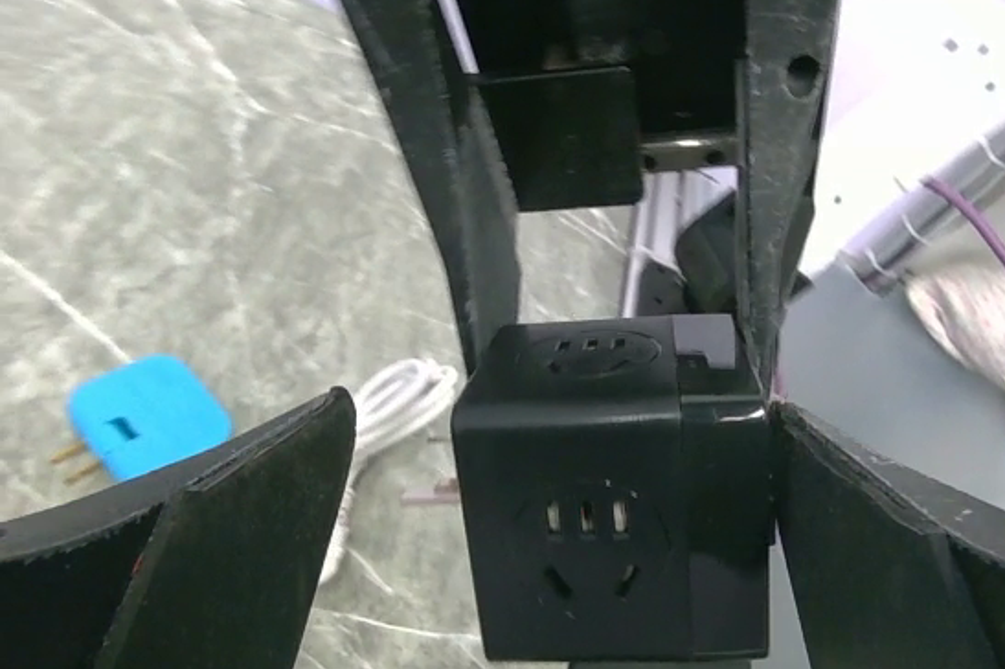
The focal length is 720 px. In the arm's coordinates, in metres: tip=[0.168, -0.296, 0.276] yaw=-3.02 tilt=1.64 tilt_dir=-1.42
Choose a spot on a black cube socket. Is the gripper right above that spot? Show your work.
Black cube socket: at (610, 438)
Where the gripper would land: (556, 413)
Offset right in the image ≈ 0.005 m
Offset up in the image ≈ -0.015 m
Image right, in the arm's axes = (cos(yaw), sin(yaw)) = (cos(-3.02), sin(-3.02)) = (-0.993, -0.121)
Image up, in the arm's axes = (-sin(yaw), cos(yaw)) = (0.121, -0.993)
Move = offset right * image right + offset up * image up = 0.005 * (-0.993, -0.121) + (-0.015) * (0.121, -0.993) = (-0.007, 0.014) m
Target = tip + move = (0.168, -0.296) + (-0.007, 0.014) = (0.161, -0.282) m
Distance to move = sqrt((-0.007)^2 + 0.014^2) = 0.016 m
Lined up (within 0.02 m)? 0.016 < 0.02, so yes
